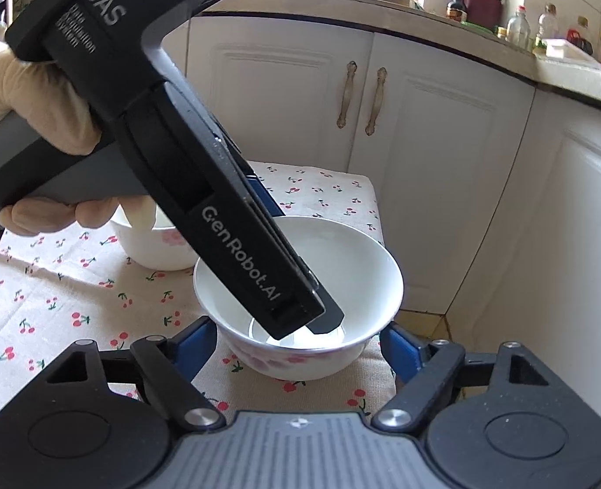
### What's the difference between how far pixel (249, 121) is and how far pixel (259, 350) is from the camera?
roughly 21.3 inches

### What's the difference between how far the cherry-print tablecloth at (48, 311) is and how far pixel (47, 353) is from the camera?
roughly 1.1 inches

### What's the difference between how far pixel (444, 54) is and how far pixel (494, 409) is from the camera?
roughly 18.3 inches

